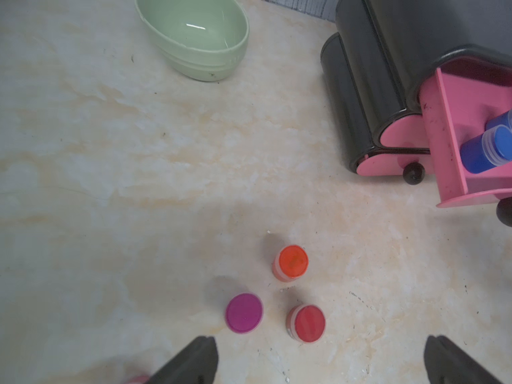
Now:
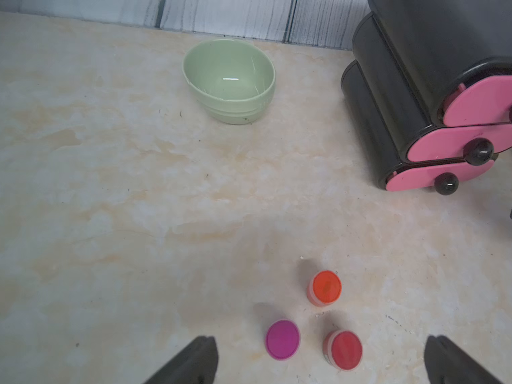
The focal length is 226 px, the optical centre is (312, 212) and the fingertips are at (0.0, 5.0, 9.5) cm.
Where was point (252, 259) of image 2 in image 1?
[214, 230]
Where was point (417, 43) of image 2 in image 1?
[400, 20]
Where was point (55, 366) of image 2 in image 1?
out of view
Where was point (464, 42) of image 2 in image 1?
[446, 24]
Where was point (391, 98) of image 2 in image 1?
[369, 76]
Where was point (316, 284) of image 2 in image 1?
[283, 258]
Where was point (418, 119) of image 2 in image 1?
[394, 101]
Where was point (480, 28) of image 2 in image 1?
[461, 13]
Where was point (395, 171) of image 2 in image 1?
[367, 154]
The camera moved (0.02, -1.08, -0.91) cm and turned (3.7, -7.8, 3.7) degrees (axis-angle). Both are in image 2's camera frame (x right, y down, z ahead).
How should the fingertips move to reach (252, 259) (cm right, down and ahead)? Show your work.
In image 1: (214, 230)
Lens distortion: small, but non-square pixels can throw off triangulation
Estimated depth ≈ 25.5 cm
Right of the camera ≈ -6.8 cm
Down from the camera ≈ 5.0 cm
Offset = (right, down, depth) − fingertips = (-6.8, 5.0, 25.5) − (0.0, 5.0, 9.5) = (-6.8, 0.0, 16.0) cm
Between the fingers? no
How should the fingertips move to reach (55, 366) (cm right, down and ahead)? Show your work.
In image 1: out of view, so can't triangulate
Estimated depth ≈ 18.9 cm
Right of the camera ≈ -21.7 cm
Down from the camera ≈ 12.0 cm
Offset = (right, down, depth) − fingertips = (-21.7, 12.0, 18.9) − (0.0, 5.0, 9.5) = (-21.7, 7.0, 9.4) cm
Between the fingers? no
